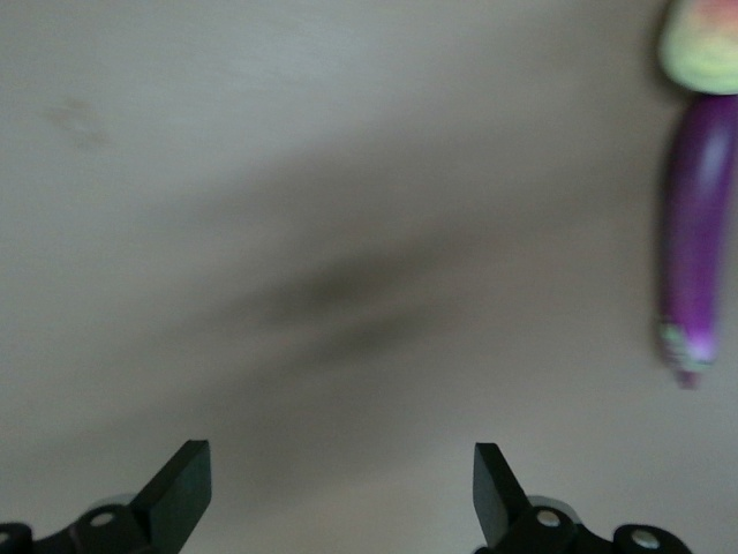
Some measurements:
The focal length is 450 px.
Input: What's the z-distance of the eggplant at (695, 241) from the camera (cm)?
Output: 32.0 cm
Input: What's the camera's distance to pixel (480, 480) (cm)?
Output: 14.1 cm
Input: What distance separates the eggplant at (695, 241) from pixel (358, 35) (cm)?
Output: 27.6 cm
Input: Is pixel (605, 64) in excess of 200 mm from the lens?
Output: yes
